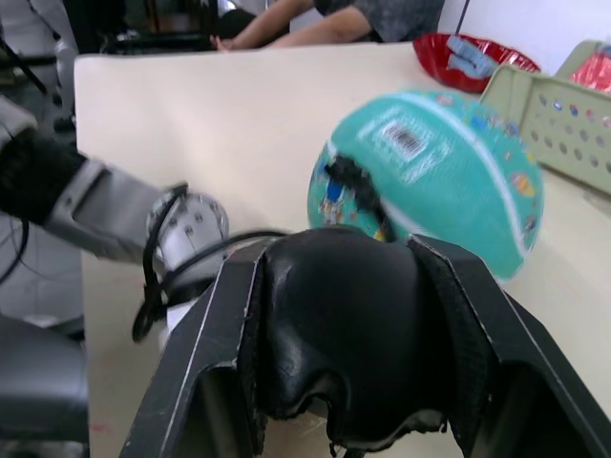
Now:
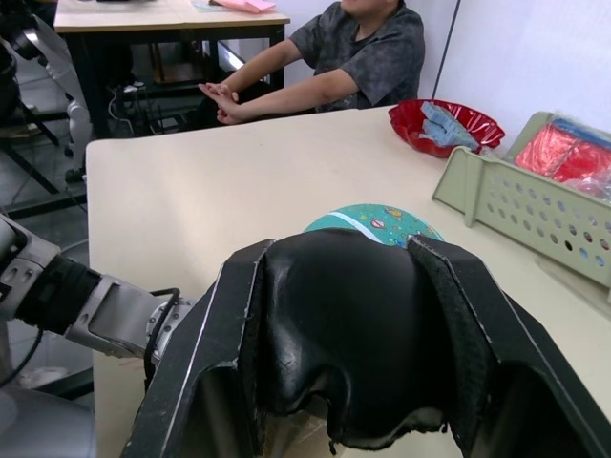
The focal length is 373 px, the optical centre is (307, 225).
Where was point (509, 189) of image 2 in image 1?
[561, 112]
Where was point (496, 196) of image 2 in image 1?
[544, 121]
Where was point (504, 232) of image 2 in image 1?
[548, 164]
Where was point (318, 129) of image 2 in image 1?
[334, 59]
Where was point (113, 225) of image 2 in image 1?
[104, 138]
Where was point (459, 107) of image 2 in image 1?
[488, 43]
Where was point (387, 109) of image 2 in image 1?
[408, 43]
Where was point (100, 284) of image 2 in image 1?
[88, 167]
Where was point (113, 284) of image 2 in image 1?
[104, 170]
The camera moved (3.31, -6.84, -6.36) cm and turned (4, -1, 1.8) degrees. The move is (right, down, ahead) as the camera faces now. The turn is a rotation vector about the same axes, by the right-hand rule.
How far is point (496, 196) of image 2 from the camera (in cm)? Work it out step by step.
Match in image 1: (544, 121)
Lens distortion: small
Without the rotation = (544, 121) rotated by (-4, 1, -1.8) degrees = (546, 140)
Parallax in y = 140 − 196 = -56 px
Pixels from centre = 140 − 225 = -85 px
Depth = (focal length × move down − pixels from centre × move ahead) ÷ parallax = (373 × (-6.84) − (-85) × (-6.36)) ÷ (-56) = (-2551.32 − 540.6) ÷ (-56) = -3091.92 ÷ (-56) = 55.2 cm
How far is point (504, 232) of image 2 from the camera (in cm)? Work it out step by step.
Match in image 1: (548, 164)
Lens distortion: small
Without the rotation = (548, 164) rotated by (-4, 1, -1.8) degrees = (553, 182)
Parallax in y = 182 − 232 = -50 px
Pixels from centre = 182 − 225 = -43 px
Depth = (focal length × move down − pixels from centre × move ahead) ÷ parallax = (373 × (-6.84) − (-43) × (-6.36)) ÷ (-50) = (-2551.32 − 273.48) ÷ (-50) = -2824.8 ÷ (-50) = 56.5 cm
